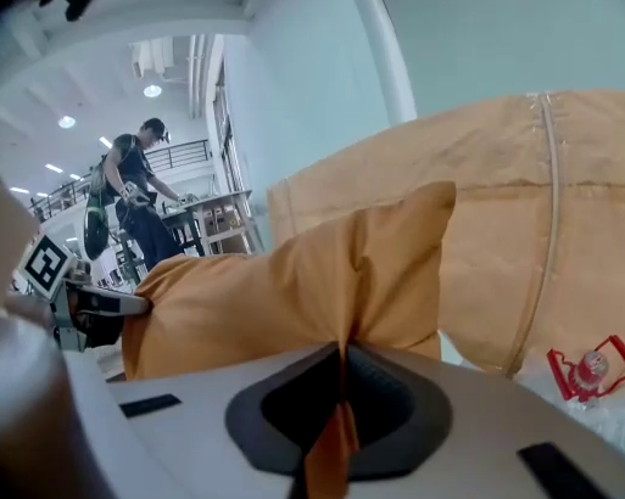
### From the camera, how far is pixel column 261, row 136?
149.5 centimetres.

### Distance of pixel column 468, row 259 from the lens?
39.9 centimetres.

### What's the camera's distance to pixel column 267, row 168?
155.2 centimetres.

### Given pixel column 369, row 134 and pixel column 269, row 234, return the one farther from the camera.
Pixel column 269, row 234.

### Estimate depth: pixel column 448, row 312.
47.9 centimetres.

